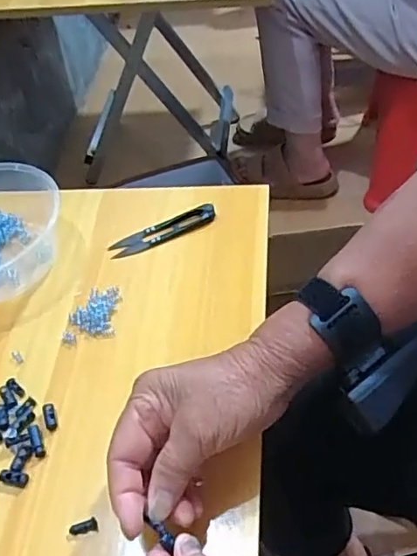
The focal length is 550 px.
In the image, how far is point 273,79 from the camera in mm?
1088

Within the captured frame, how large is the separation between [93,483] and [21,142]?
1.037m

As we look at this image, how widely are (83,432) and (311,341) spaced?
18.1 cm

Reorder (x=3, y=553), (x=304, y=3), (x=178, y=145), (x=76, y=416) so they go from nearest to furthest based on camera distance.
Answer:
(x=3, y=553)
(x=76, y=416)
(x=304, y=3)
(x=178, y=145)

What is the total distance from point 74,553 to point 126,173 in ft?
3.794

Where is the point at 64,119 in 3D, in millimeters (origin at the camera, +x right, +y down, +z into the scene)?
(-370, -411, 1452)

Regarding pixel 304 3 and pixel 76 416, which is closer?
pixel 76 416

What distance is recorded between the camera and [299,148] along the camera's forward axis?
3.927 ft

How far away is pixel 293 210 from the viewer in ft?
4.061

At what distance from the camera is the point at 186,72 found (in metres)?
1.350

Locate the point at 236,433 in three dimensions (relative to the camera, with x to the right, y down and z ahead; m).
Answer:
(0.017, 0.090, 0.320)

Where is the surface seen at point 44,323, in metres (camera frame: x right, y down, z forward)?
(-0.135, 0.038, 0.466)

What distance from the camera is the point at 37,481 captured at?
1.240ft

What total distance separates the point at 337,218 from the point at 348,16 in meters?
0.440

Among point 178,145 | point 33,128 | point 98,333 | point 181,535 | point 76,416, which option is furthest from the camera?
point 178,145

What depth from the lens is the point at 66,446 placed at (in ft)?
1.288

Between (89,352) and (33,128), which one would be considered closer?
(89,352)

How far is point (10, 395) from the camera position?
0.422m

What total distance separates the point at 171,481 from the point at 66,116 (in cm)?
132.3

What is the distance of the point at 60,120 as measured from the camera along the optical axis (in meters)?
1.433

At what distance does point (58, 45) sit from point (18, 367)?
1203 millimetres

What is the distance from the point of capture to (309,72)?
3.448 ft

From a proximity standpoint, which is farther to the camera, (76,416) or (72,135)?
(72,135)
